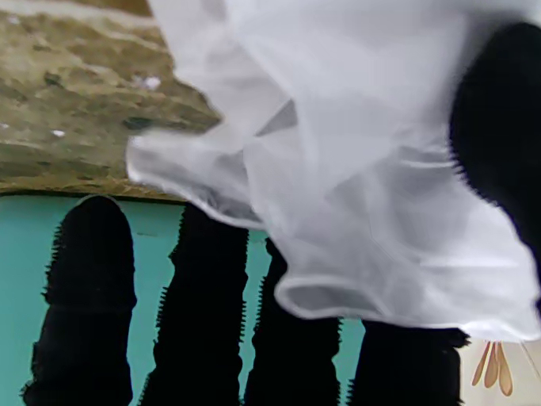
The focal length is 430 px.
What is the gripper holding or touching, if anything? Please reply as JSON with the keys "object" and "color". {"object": "thin, crumpled sheet-like material, possibly a plastic bag", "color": "translucent white"}
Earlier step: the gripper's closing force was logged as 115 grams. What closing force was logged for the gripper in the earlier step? The logged closing force was 115 grams.
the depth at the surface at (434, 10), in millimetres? 67
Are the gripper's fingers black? Yes, they're black.
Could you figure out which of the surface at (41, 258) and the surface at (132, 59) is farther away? surface at (41, 258)
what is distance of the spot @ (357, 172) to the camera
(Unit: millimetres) 87
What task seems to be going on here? Handling a thin, flimsy white item
